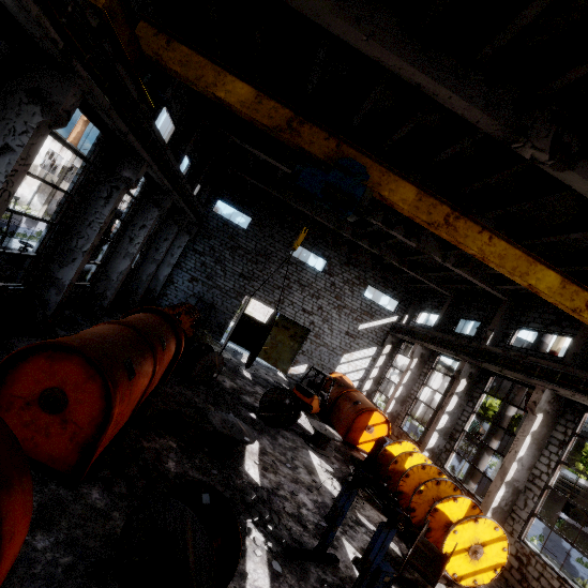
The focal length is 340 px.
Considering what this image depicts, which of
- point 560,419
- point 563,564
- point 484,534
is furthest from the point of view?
point 563,564

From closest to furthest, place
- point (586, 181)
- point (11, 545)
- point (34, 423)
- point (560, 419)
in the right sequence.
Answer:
1. point (11, 545)
2. point (34, 423)
3. point (586, 181)
4. point (560, 419)

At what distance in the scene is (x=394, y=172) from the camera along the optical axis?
28.2 feet

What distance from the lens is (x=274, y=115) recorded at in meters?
8.12

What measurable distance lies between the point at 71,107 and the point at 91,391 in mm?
5392

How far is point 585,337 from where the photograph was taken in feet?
43.4

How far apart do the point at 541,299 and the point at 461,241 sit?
1026cm

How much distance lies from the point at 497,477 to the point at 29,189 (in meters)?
52.1

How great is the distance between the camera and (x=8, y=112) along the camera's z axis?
19.6 ft

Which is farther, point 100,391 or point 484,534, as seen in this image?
point 484,534

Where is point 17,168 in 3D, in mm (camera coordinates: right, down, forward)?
(-5196, -2357, 6147)

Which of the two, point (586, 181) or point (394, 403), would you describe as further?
point (394, 403)

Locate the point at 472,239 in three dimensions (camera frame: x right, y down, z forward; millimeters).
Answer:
(4550, -1403, 8997)

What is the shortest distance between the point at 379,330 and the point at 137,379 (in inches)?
846

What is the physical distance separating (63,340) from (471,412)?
17356mm

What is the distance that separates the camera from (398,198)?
341 inches

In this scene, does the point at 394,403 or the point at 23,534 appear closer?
the point at 23,534

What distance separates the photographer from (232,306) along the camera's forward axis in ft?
81.0

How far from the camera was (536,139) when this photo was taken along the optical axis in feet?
24.9

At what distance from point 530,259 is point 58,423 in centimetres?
1132

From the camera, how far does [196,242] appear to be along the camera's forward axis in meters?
24.1

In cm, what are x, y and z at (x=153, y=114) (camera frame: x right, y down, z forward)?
(-446, -571, 1057)

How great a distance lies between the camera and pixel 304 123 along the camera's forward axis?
8.24 metres
